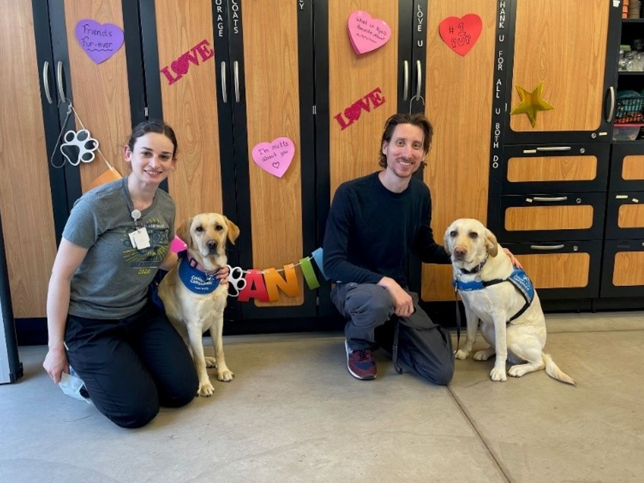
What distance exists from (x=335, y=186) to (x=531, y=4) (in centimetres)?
147

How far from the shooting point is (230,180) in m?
2.85

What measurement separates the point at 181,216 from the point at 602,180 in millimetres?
2464

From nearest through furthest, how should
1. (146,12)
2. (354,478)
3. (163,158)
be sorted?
1. (354,478)
2. (163,158)
3. (146,12)

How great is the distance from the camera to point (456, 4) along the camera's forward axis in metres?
2.80

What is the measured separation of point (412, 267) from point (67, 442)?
194 cm

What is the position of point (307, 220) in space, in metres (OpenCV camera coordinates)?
(-0.08, -0.12, 2.94)

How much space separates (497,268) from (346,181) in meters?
0.90

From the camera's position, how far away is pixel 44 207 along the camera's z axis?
279cm

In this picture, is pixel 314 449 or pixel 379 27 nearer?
pixel 314 449

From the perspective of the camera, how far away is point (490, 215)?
3.05 metres

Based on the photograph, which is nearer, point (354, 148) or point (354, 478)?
point (354, 478)

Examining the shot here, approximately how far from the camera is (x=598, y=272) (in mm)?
3205

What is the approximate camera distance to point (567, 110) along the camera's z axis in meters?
3.00

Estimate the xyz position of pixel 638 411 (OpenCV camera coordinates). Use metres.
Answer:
(1.30, 0.70, 2.13)

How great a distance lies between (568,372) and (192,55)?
2.46 meters

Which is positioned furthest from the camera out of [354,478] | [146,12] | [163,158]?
[146,12]

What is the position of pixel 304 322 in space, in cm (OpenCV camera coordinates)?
(-11, 48, 310)

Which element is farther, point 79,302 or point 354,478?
point 79,302

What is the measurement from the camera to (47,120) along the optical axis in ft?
8.90

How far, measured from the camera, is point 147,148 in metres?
2.04

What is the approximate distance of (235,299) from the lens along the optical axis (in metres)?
2.98

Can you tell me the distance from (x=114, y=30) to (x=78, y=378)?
5.65ft
